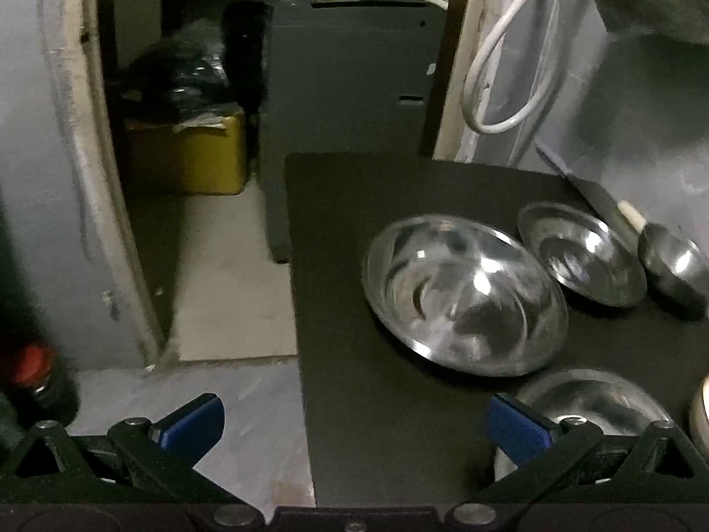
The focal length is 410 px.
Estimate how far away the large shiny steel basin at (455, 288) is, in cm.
31.7
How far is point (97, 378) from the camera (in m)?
1.015
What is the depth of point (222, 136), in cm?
145.7
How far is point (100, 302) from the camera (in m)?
0.874
